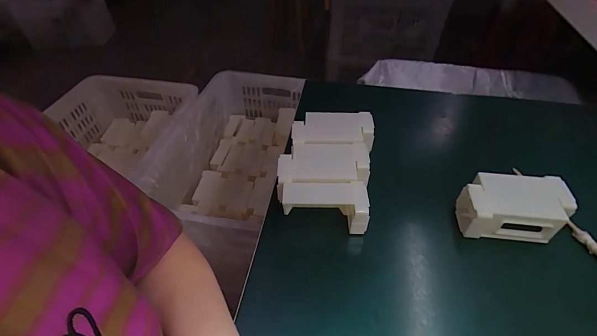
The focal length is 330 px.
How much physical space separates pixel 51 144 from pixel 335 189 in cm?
30.1

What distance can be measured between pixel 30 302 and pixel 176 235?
0.167 m

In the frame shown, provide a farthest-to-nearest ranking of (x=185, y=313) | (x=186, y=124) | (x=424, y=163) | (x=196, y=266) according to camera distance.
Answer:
(x=186, y=124), (x=424, y=163), (x=196, y=266), (x=185, y=313)

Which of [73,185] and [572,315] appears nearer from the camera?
[73,185]

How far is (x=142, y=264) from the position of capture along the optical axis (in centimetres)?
29.5

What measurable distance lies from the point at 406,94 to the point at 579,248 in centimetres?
40.4

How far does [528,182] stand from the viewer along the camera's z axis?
43.0 cm

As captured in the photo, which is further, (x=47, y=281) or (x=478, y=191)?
(x=478, y=191)

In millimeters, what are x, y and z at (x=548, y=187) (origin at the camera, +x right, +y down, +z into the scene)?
(321, 25, 421)

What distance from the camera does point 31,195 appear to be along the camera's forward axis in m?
0.172

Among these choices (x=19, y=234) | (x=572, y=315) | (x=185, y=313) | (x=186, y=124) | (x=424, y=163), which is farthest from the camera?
(x=186, y=124)

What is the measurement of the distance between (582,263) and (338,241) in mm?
313

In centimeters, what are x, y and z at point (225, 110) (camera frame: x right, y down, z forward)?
(-23.4, -18.5, 105.4)

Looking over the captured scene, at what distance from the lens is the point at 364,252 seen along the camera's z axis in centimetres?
42.2

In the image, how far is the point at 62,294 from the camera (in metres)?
0.178

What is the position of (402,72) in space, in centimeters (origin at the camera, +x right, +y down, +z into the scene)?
(33.2, -30.5, 104.1)

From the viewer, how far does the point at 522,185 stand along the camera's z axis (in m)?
0.425

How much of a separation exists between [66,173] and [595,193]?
0.832 meters

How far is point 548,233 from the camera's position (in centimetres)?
41.4

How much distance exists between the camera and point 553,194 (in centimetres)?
41.2

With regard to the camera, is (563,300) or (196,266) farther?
(563,300)

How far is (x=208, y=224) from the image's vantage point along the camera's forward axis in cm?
61.0

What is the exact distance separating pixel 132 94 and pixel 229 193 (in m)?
0.451
